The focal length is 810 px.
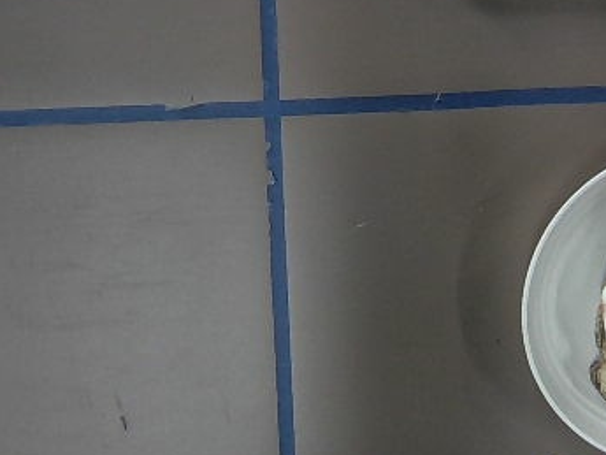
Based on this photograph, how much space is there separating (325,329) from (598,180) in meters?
0.19

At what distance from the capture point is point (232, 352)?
0.52 m

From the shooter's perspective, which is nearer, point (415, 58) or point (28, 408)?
point (415, 58)

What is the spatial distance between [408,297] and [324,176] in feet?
0.31

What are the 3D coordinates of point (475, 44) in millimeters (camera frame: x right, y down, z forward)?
(104, -111, 488)

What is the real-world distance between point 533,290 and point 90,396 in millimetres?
286

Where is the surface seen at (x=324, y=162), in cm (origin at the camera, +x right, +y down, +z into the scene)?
(1.3, -4.0, 50.1)

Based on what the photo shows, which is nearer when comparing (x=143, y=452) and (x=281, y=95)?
(x=281, y=95)

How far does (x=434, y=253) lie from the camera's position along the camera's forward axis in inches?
19.93

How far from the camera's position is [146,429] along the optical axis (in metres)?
0.53

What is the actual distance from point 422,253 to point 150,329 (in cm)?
17.8

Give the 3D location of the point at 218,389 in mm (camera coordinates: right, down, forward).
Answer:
(-54, 103, 522)

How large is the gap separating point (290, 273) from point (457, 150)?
0.13 metres

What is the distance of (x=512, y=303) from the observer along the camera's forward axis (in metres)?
0.51

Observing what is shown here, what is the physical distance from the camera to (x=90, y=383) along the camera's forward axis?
52.4 cm

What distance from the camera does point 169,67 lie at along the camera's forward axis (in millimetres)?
496

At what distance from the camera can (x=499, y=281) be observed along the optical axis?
19.97 inches

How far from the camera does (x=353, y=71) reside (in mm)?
493

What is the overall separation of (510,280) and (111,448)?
0.909 ft

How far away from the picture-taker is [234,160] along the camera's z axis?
0.50 metres
